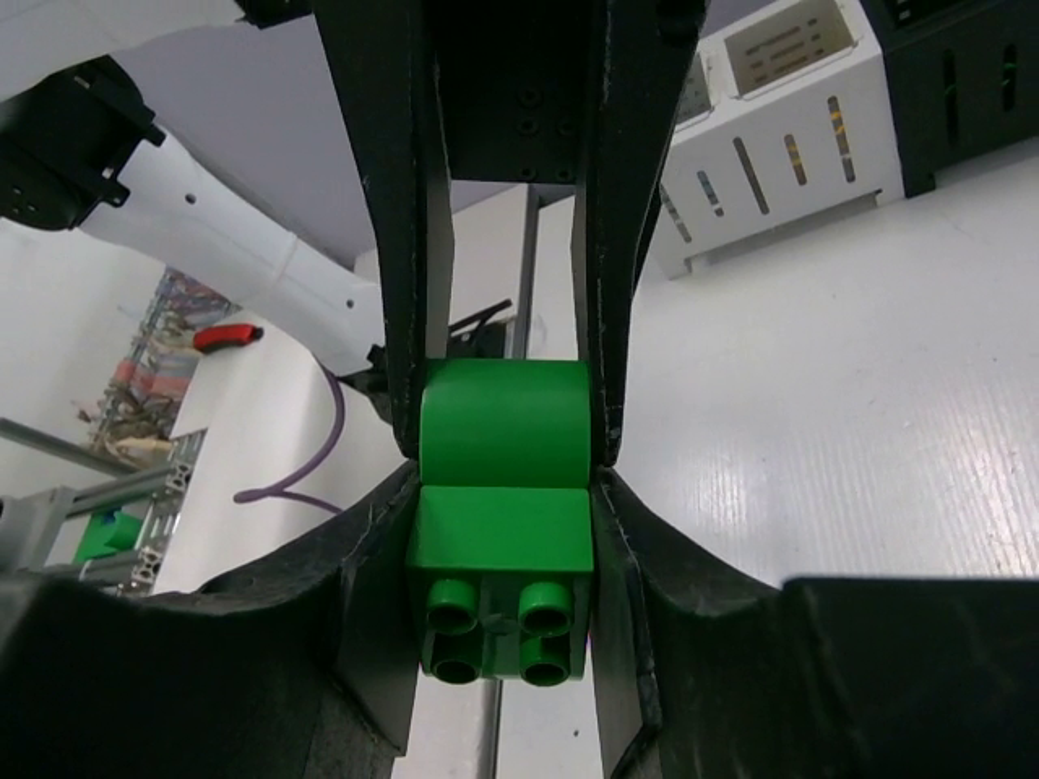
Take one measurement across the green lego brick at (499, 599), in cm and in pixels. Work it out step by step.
Physical span ~ 3.5 cm
Opposite edges: (497, 678), (502, 488)
Span in pixels = sqrt((502 - 497)**2 + (678 - 488)**2) = 190 px
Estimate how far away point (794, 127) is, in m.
0.43
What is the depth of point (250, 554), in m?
0.69
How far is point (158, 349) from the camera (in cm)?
211.6
